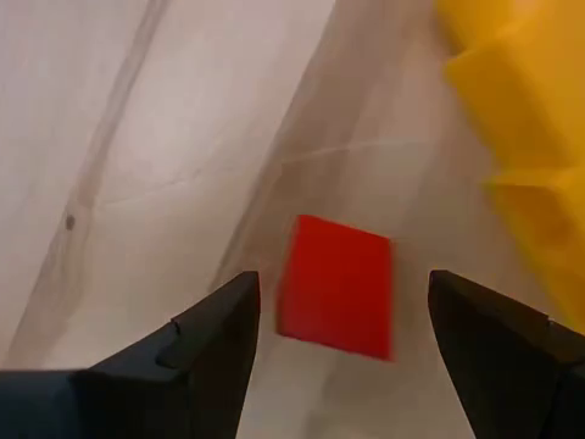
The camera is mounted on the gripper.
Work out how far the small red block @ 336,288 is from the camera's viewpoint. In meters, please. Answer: roughly 0.110 meters
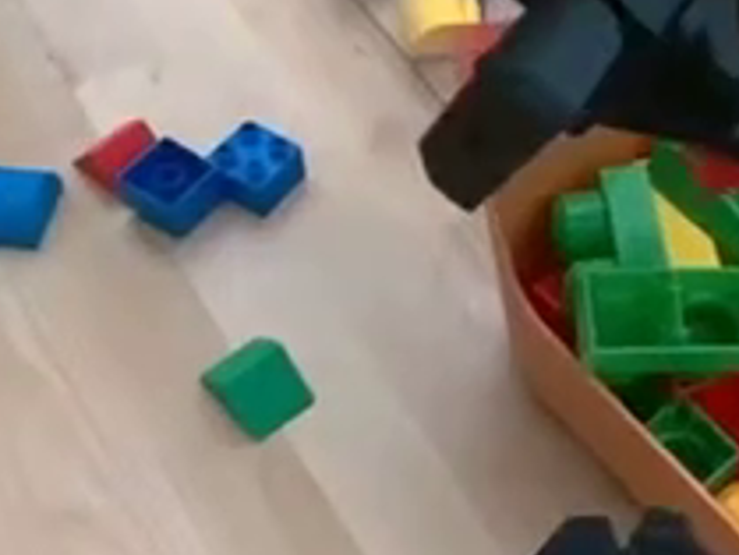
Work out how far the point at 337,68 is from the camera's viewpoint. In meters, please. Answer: roughly 0.586 meters
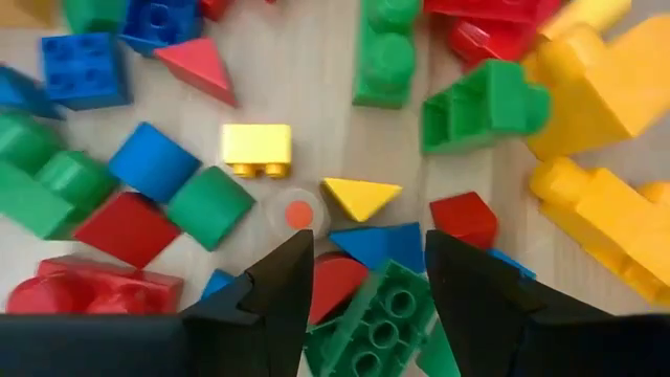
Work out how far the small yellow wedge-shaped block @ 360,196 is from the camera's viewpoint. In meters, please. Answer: roughly 0.172 meters
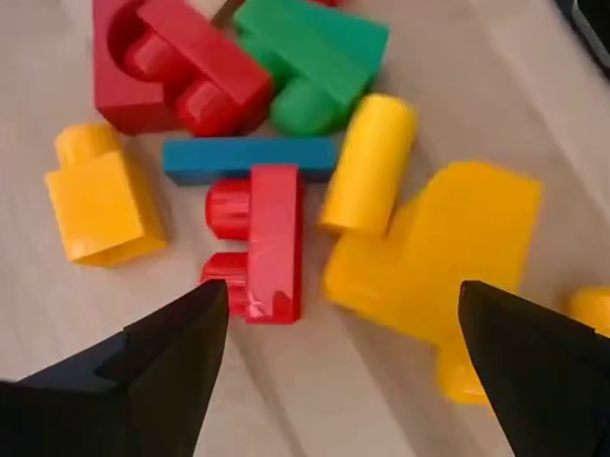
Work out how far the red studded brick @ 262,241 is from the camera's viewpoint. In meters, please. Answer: roughly 0.158 meters
